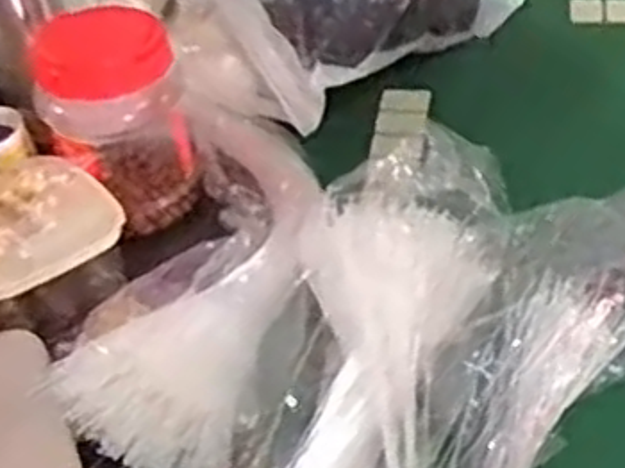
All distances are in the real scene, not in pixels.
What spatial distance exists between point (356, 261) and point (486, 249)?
0.089m

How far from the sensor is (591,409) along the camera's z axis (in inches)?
23.97

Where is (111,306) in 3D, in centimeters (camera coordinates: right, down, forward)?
(-11.8, 4.3, 66.5)

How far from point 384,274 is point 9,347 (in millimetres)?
221

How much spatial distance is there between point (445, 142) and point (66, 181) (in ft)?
0.890

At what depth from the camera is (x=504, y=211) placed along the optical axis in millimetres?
731

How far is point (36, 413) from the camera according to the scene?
1.981 feet

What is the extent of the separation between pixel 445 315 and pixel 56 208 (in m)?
0.252

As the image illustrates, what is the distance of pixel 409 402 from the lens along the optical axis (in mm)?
604

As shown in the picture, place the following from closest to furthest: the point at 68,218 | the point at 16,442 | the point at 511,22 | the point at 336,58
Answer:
the point at 16,442
the point at 68,218
the point at 336,58
the point at 511,22

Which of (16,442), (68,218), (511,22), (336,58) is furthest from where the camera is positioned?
(511,22)

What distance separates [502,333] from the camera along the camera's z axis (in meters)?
0.642

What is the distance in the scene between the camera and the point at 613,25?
0.953 meters

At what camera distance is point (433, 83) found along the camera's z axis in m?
0.909

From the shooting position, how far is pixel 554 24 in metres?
0.956

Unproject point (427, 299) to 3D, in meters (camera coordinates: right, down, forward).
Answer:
(0.068, 0.038, 0.645)

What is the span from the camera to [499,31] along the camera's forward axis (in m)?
0.946

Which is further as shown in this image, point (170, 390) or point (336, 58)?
point (336, 58)

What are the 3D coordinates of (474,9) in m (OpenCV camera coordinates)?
(0.138, -0.191, 0.930)

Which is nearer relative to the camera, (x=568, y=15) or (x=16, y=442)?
(x=16, y=442)

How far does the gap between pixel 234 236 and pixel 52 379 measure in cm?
14.8

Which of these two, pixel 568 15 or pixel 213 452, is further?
pixel 568 15

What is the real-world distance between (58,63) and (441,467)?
343 millimetres
